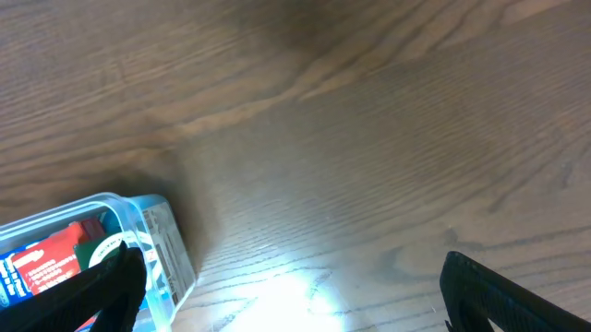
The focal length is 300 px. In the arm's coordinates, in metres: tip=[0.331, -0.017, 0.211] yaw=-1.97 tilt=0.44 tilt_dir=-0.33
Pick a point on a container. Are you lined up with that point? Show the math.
Container: pixel (136, 216)
Where the gripper would land: (300, 201)
Error right in the picture ≈ -0.138 m
Error up in the picture ≈ -0.008 m
Picture right, in the arm's axes = (cos(yaw), sin(yaw)) = (cos(-1.97), sin(-1.97)) = (-0.389, -0.921)
Picture up, in the arm's axes = (-sin(yaw), cos(yaw)) = (0.921, -0.389)
Move = error right × picture right + error up × picture up = -0.138 × (-0.389, -0.921) + (-0.008) × (0.921, -0.389) = (0.046, 0.130) m
New position = tip + move = (0.331, -0.017) + (0.046, 0.130) = (0.377, 0.113) m
Length of the move = √(0.046² + 0.130²) = 0.138 m
Lined up (within 0.02 m)? 0.138 ≥ 0.02, so no
